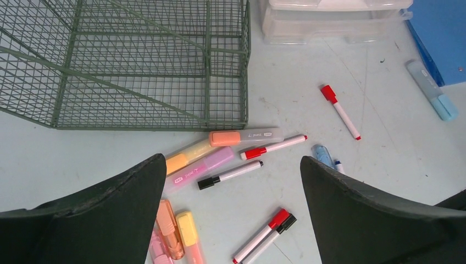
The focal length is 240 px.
Query: How far to the left or right of where the gripper is pointing is the fat orange highlighter @ (x=261, y=136), in m? Just the number. Positive means right.
Result: 0.044
Query: The black cap @ (x=207, y=182) is on the left or the right of the end effector?
Result: left
Query: Estimate the distance between the camera and the black cap @ (x=207, y=182). Give it in m. Just the number.
Result: 0.354
Query: Along the approach direction, how far must the gripper still advance to reach the fat orange highlighter @ (x=261, y=136), in m? Just the number.
Result: 0.149
